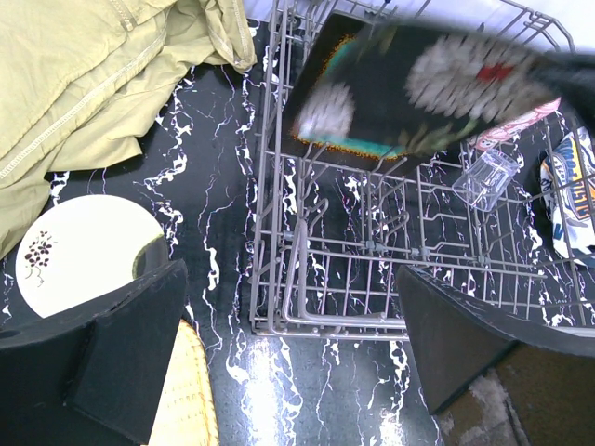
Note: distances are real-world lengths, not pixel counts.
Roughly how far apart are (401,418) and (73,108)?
21.94 inches

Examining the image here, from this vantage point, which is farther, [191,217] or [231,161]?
[231,161]

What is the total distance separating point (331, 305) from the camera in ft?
1.592

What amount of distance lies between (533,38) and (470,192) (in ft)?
0.998

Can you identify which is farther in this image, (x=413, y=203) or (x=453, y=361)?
(x=413, y=203)

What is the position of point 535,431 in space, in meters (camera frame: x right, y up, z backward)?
(0.045, -0.039, -0.069)

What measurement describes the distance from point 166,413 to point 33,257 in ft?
0.719

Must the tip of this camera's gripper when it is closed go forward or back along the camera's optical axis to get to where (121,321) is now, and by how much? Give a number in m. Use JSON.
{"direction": "back", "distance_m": 0.056}

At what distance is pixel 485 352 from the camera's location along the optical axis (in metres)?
0.082

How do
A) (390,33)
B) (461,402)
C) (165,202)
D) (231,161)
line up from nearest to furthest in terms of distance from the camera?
(461,402) < (390,33) < (165,202) < (231,161)

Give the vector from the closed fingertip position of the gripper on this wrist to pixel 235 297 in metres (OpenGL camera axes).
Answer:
(-0.076, -0.069, -0.300)

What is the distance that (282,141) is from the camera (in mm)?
451

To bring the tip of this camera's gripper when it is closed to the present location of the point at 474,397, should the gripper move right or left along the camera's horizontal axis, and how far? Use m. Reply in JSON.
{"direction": "right", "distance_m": 0.045}

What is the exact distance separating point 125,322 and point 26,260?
1.233 feet

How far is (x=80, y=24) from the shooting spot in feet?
1.368

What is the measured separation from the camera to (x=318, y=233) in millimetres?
508

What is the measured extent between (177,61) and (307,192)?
0.250 m

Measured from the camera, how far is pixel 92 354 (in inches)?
3.15

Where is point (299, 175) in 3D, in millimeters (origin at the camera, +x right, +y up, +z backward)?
(1, 73, -520)

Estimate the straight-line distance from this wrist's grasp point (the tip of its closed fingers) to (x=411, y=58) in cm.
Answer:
22.6

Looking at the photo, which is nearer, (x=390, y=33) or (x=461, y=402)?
(x=461, y=402)

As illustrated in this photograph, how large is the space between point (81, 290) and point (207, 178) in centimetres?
19.8

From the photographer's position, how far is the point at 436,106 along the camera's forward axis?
1.139 ft

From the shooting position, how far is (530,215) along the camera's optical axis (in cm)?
64.4

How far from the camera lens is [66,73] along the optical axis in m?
0.408

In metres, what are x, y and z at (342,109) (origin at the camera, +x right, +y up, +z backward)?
(0.044, 0.118, -0.364)

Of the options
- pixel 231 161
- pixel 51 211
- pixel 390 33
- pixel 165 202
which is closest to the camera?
pixel 390 33
